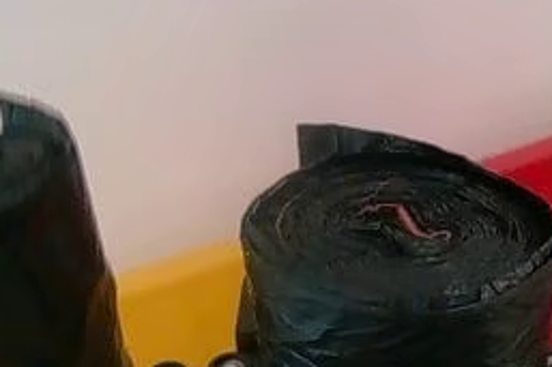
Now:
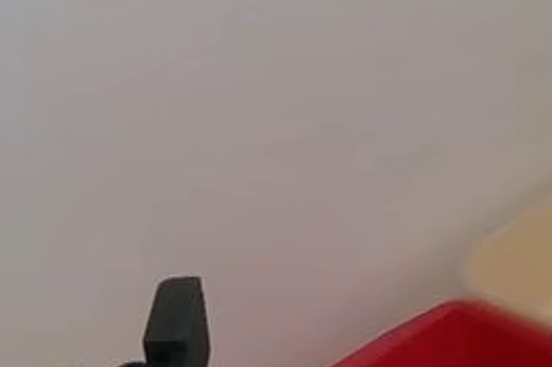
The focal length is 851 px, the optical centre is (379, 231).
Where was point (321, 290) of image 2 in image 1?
[485, 84]
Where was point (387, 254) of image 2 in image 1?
out of view
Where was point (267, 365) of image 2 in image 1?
hidden
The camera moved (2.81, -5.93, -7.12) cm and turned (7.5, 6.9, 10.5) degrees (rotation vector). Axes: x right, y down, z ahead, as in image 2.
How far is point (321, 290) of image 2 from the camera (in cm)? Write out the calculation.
In image 1: (485, 84)
Lens distortion: small
With the camera's turn undone = (485, 84) rotated by (-7.5, -6.9, -10.5) degrees = (364, 190)
Parallax in y = 190 - 290 = -100 px
Pixels from centre = 190 - 231 = -41 px
Depth = (focal length * move down - pixels from centre * move ahead) / parallax = (851 * (-5.93) - (-41) * (-7.12)) / (-100) = (-5046.43 - 291.92) / (-100) = -5338.35 / (-100) = 53.4 cm
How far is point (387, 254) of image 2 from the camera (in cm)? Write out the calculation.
In image 1: out of view, so can't triangulate
Estimated depth ~ 55.6 cm
